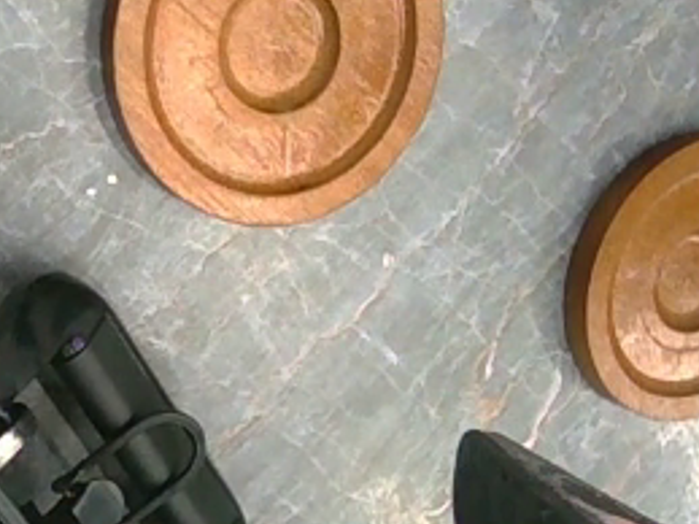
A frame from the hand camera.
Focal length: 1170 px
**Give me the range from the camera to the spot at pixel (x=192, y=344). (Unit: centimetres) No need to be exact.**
38 centimetres.

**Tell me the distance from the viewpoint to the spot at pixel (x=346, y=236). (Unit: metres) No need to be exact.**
0.39 metres.

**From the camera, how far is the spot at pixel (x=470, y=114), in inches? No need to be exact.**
16 inches.

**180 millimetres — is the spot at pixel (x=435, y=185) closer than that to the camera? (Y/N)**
N.

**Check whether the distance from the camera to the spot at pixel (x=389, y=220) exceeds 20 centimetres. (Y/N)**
Y.

